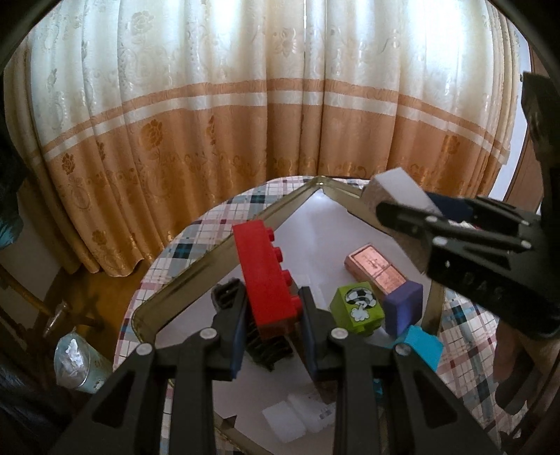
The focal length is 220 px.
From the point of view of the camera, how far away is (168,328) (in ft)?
0.52

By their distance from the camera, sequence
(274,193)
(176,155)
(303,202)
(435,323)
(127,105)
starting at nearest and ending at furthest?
(435,323) < (303,202) < (274,193) < (127,105) < (176,155)

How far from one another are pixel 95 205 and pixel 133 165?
0.27 metres

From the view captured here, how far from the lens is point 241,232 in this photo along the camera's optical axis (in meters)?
0.12

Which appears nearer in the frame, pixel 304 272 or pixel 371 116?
pixel 304 272

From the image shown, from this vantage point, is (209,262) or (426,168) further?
(426,168)

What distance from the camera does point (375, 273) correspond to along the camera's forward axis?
19.7cm

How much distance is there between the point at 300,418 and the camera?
0.305 ft

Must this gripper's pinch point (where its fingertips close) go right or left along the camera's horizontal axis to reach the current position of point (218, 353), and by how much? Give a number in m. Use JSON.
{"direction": "left", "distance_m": 0.020}

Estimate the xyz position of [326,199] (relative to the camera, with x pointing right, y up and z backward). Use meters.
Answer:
(0.075, 0.057, -0.294)

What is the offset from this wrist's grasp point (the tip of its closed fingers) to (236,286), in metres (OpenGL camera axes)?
(-0.026, 0.002, -0.016)

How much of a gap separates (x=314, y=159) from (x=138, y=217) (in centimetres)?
60.8

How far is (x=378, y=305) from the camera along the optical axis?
0.16 metres

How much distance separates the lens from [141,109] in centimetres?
39.7

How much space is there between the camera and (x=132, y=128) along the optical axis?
41.4 centimetres

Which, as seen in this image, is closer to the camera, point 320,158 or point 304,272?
point 304,272

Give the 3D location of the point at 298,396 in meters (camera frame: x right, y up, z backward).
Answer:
(0.015, -0.096, -0.104)

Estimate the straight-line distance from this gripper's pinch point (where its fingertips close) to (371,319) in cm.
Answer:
8.4

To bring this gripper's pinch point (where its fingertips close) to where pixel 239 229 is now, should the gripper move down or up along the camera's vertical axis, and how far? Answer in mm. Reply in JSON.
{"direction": "up", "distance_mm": 41}

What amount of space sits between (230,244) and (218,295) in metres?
0.06

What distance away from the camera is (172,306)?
0.526 ft

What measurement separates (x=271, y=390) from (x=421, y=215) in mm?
159

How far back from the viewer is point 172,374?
2.48 inches

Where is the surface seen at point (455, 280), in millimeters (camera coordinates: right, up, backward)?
(75, -17, -63)

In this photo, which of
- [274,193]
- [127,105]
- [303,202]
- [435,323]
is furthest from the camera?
[127,105]

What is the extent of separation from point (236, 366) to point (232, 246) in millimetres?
138

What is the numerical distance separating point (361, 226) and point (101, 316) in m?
1.09
